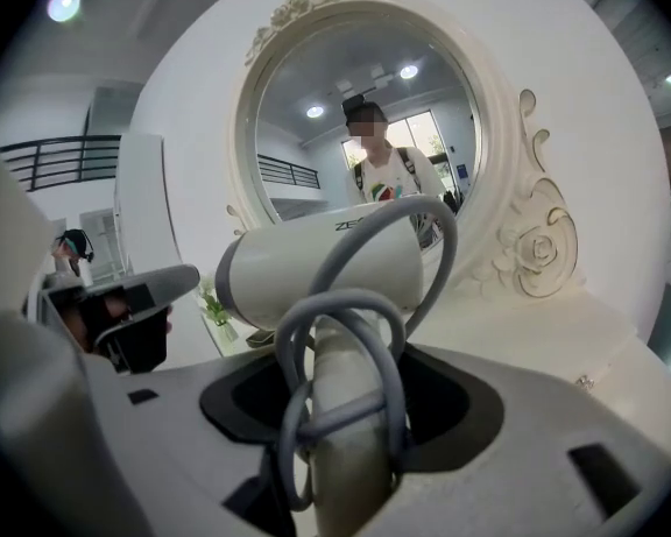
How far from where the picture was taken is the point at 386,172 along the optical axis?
69.8cm

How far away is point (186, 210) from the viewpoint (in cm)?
47.8

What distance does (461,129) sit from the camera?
2.741 meters

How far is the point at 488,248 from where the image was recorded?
0.625 ft

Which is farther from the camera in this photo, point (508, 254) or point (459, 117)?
point (459, 117)

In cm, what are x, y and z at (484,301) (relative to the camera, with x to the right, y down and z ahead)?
(22.7, 5.3, 21.6)

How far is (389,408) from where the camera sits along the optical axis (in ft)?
0.217

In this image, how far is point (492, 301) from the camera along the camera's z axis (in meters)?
0.209

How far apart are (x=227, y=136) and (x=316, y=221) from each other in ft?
1.423

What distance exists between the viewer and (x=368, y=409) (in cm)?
6.7

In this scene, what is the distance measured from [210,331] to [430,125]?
521.6 cm

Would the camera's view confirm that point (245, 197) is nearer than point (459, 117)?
Yes

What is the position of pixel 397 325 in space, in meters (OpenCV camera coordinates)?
(0.031, 0.029, 0.083)

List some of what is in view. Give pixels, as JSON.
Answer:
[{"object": "hair dryer", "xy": [138, 312]}, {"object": "grey cord", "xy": [373, 313]}]

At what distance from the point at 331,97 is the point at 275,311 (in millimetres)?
4676

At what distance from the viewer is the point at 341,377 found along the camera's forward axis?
7.8cm

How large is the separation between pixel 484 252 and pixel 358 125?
72.9 cm

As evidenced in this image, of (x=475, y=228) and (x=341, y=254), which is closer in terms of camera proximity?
(x=341, y=254)
